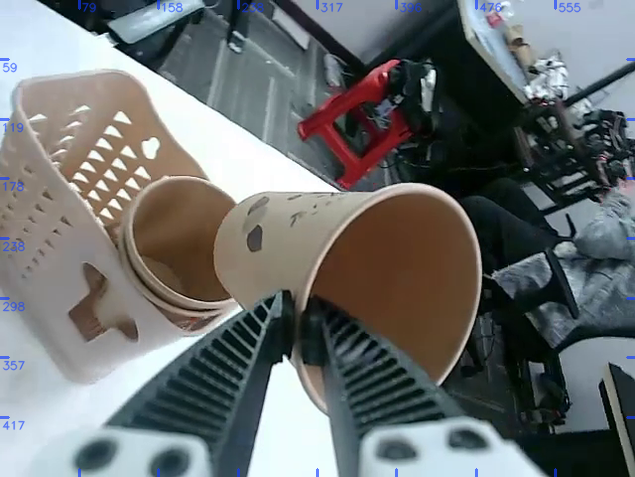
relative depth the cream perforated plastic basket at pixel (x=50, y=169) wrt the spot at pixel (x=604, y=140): -1.55m
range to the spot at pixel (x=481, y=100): 2.19m
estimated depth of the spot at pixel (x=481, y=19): 1.85m
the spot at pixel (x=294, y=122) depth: 1.94m
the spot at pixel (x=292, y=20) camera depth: 2.27m
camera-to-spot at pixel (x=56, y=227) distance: 0.24m
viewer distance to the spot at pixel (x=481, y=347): 2.31m
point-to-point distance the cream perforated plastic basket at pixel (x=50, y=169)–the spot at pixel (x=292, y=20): 2.32m
